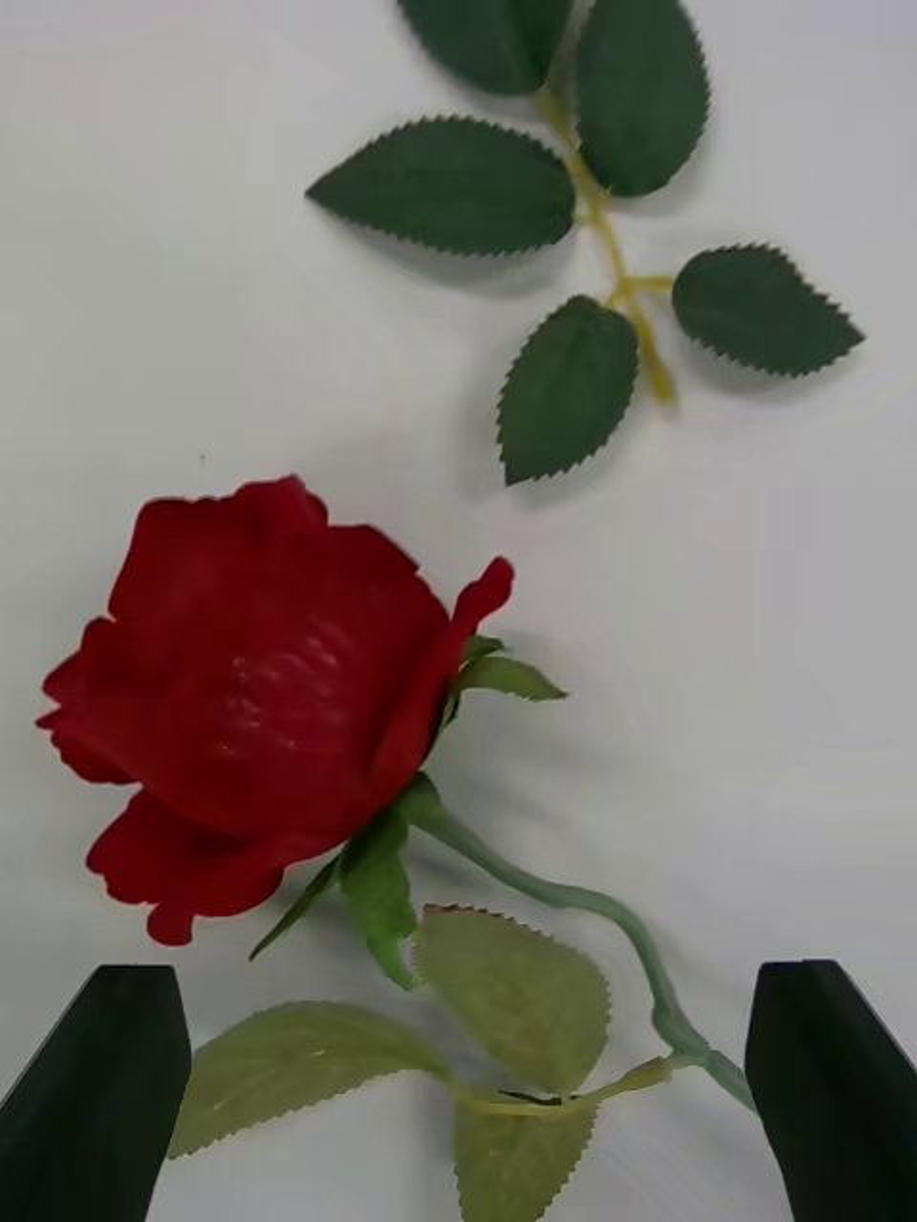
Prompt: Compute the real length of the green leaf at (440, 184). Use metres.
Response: 0.051 m.

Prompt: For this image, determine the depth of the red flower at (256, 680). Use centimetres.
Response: 10.7 cm.

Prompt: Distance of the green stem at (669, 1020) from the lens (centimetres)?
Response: 17.5 cm.

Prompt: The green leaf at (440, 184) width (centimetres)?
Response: 3.0 cm.

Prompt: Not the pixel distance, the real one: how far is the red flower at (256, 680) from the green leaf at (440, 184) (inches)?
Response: 4.9 in.

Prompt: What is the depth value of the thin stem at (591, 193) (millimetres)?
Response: 170 mm.

